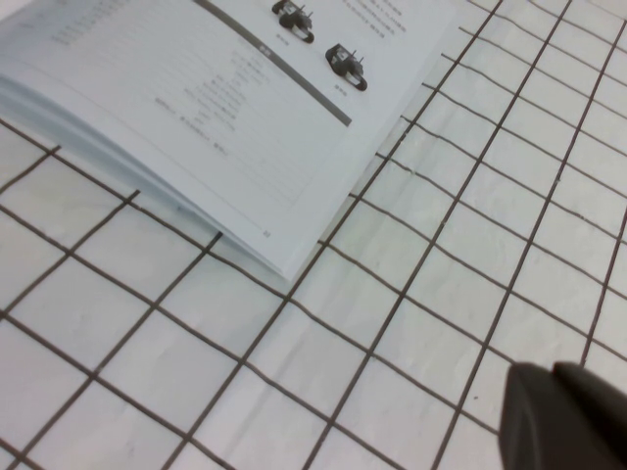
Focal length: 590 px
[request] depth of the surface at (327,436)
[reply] Looks like 0.266m.
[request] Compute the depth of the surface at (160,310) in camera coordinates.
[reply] Looks like 0.279m.
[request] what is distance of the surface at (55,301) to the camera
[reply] Around 0.271m.
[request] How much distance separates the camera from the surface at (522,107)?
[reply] About 0.415m from the camera.
